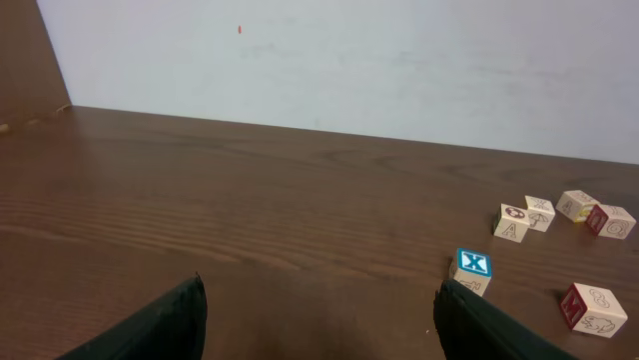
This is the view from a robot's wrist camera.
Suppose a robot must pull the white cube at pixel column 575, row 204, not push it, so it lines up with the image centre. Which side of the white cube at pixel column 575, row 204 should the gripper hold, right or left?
left
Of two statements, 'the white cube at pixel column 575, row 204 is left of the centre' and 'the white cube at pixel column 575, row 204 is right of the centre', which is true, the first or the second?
the second
